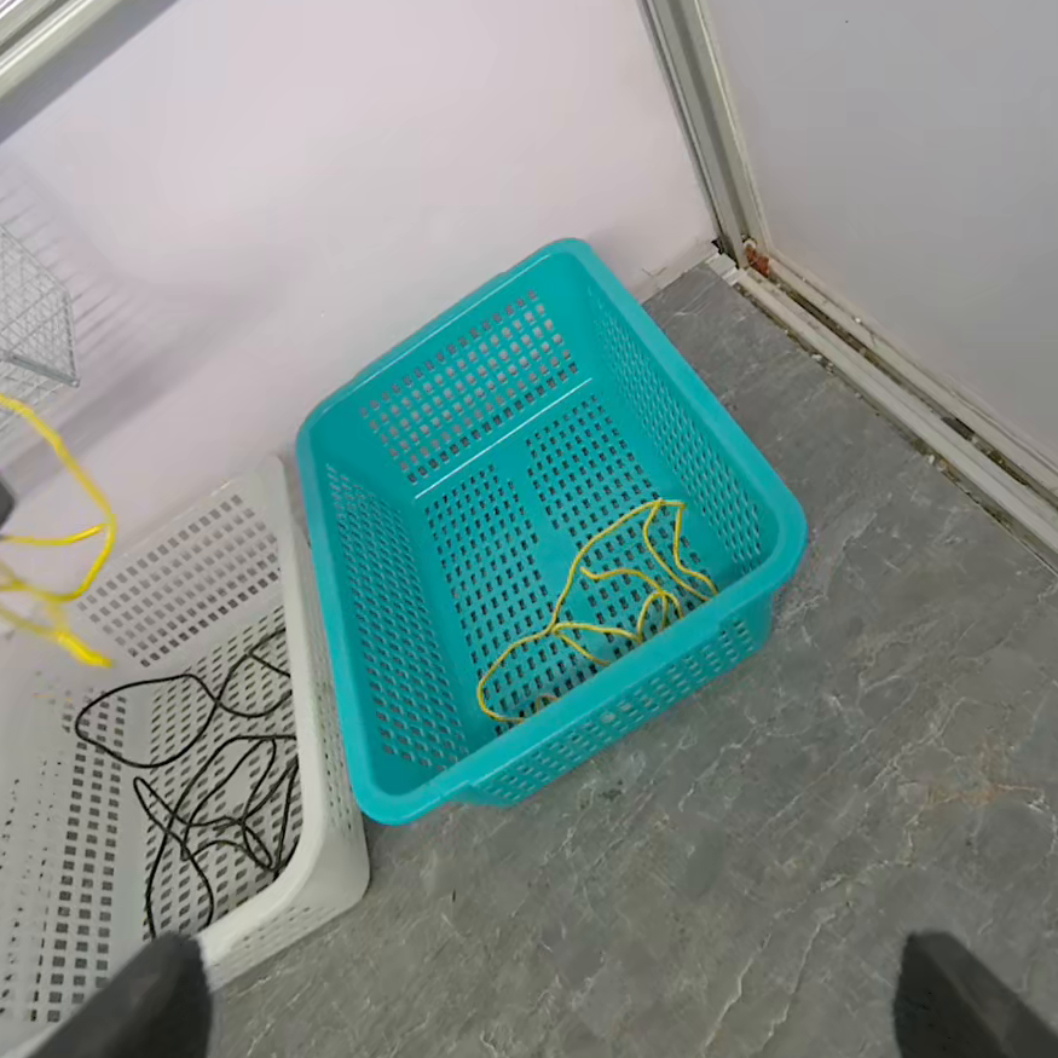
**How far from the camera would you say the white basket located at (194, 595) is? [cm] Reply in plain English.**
The camera is 67.8cm from the white basket located at (194, 595).

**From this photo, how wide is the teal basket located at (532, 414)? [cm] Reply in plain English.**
It measures about 26.0cm.

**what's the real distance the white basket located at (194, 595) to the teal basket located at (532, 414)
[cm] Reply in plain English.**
approx 31.6cm

